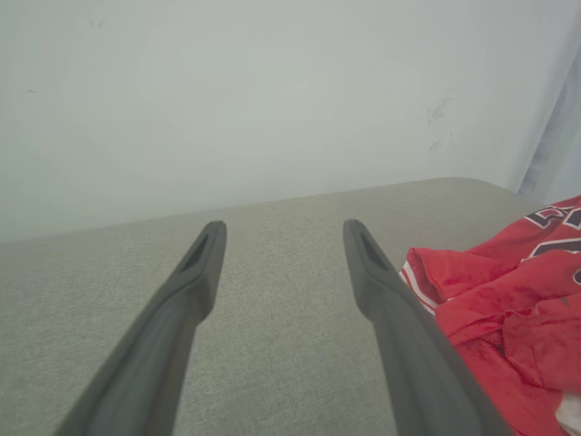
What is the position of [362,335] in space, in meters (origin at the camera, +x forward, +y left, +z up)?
(0.249, -0.060, -0.098)

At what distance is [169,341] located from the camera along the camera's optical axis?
67 mm

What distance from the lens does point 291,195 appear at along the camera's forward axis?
2.244 ft

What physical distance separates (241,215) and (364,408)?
0.957 ft

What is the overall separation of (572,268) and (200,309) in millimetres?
298

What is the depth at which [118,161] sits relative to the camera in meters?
0.51

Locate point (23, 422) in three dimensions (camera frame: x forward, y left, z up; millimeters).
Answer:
(180, 166, -128)

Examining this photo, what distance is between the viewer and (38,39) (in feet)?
1.30

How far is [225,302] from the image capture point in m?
0.27

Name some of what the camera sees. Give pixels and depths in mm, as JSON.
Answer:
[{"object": "plain pale wall", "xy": [153, 91], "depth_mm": 482}]

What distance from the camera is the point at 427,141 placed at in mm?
774

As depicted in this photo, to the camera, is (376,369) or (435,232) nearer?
(376,369)

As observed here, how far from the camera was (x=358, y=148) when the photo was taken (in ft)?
2.29

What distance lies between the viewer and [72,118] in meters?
0.46

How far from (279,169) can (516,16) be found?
73.3 cm

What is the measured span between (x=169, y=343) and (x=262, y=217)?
36.2 cm

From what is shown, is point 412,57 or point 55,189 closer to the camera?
point 55,189

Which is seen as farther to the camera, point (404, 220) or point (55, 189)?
point (55, 189)
